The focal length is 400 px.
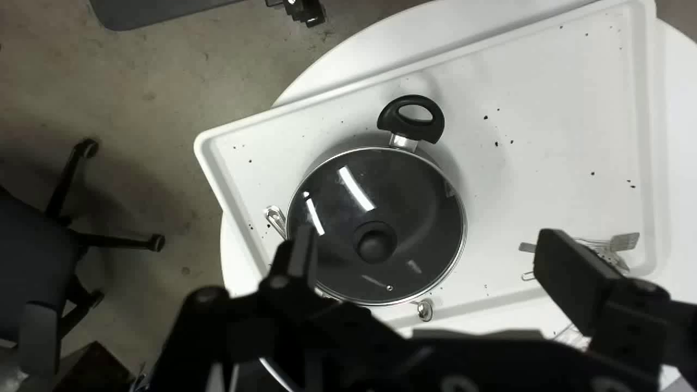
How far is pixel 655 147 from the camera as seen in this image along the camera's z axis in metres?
0.578

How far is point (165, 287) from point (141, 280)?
0.360 ft

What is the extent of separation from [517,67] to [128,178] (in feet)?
4.947

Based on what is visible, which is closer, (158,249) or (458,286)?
(458,286)

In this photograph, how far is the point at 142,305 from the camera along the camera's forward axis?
1.856 metres

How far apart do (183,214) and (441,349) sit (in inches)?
66.94

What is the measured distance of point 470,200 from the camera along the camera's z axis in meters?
0.654

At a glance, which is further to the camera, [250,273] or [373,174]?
[250,273]

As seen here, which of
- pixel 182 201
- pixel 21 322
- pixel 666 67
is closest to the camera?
pixel 666 67

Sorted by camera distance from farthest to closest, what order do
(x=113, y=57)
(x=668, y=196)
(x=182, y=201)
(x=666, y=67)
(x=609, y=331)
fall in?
(x=182, y=201), (x=113, y=57), (x=668, y=196), (x=666, y=67), (x=609, y=331)

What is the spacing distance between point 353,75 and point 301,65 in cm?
82.4

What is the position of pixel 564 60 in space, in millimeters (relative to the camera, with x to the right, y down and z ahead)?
(301, -192, 560)

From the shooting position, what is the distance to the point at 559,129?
0.599 metres

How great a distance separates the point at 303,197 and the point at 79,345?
201.9cm

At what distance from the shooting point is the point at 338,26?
4.162ft

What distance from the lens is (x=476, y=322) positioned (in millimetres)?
745

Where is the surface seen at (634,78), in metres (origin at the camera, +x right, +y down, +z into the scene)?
(0.399, -0.167, 0.560)

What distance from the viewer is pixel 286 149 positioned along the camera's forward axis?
639 millimetres

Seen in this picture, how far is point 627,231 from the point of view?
654 millimetres

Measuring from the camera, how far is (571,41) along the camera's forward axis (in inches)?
21.60

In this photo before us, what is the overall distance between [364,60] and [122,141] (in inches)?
50.78

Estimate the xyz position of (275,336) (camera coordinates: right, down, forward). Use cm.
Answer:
(-2.1, 4.0, 11.4)

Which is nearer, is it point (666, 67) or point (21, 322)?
point (666, 67)
